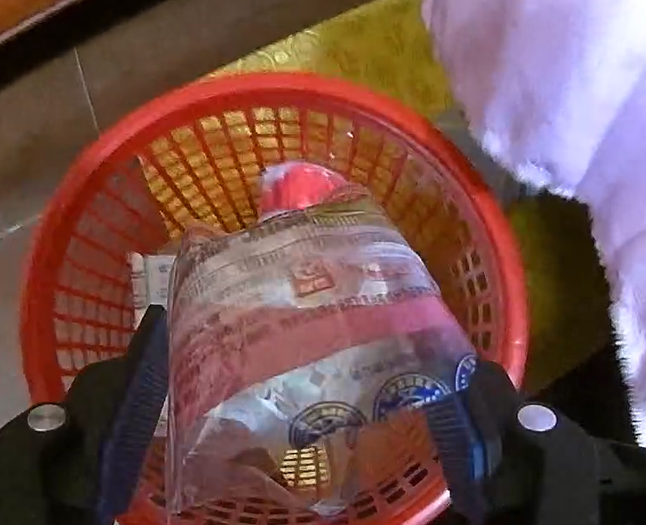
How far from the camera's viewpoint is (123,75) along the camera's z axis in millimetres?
603

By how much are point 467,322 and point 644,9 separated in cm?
15.7

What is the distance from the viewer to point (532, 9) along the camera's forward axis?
0.154 meters

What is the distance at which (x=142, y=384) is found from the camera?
9.8cm

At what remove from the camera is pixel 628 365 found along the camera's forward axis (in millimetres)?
156

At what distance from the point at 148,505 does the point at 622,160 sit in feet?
0.725

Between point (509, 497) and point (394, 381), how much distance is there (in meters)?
0.029

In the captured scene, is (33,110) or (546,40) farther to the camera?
(33,110)

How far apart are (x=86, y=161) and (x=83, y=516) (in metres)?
0.183

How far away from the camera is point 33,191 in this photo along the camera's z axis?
582 millimetres

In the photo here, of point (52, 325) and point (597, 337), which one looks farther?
point (597, 337)

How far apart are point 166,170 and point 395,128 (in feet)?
0.379

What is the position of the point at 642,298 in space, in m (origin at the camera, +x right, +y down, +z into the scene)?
(0.109, 0.016, 0.157)

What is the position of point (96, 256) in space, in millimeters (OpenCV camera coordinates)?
(-112, 0, 245)

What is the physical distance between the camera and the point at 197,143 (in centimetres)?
24.9

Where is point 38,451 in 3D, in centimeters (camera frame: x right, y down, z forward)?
(-4.2, 3.1, 6.9)

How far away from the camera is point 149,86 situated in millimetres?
599

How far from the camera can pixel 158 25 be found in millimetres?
613

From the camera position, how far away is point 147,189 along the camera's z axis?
255mm

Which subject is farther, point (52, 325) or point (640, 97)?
point (52, 325)

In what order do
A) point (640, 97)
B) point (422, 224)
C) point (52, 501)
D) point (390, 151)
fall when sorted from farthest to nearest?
point (422, 224) → point (390, 151) → point (640, 97) → point (52, 501)

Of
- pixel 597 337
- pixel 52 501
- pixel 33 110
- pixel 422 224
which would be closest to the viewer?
pixel 52 501

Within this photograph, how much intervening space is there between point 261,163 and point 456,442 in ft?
0.716
